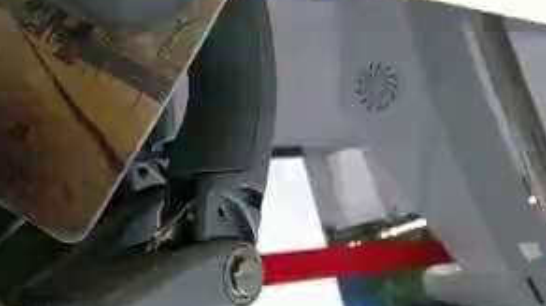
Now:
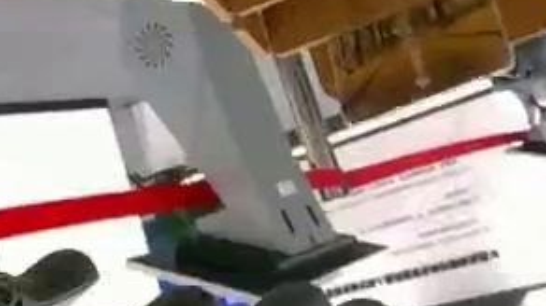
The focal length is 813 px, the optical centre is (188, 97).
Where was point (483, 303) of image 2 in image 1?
out of view
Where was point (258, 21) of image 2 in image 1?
out of view
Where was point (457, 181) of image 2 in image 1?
out of view
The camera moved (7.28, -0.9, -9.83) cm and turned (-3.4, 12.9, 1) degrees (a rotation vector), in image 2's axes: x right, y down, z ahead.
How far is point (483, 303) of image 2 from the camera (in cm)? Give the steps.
In image 1: out of view, so can't triangulate
Estimated depth ~ 751.6 cm
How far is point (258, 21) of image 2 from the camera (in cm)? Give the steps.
In image 1: out of view, so can't triangulate
Estimated depth ~ 27.6 cm
